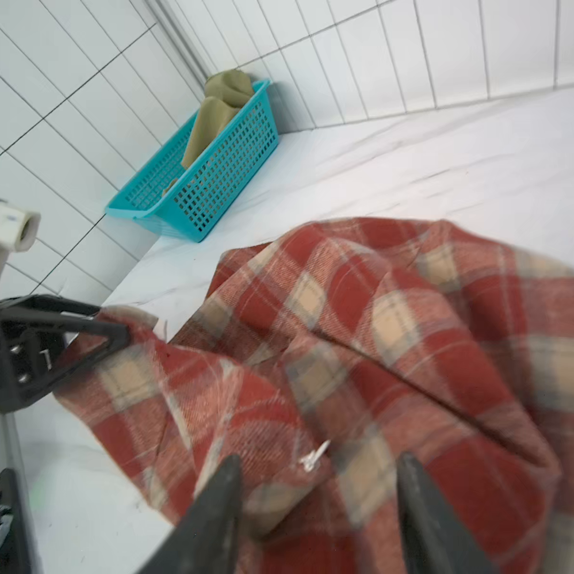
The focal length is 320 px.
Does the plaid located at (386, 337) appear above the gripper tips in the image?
yes
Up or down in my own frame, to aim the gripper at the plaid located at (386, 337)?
down
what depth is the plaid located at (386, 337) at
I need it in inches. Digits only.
8.7
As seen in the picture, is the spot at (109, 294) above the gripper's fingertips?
yes
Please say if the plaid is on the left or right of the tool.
right
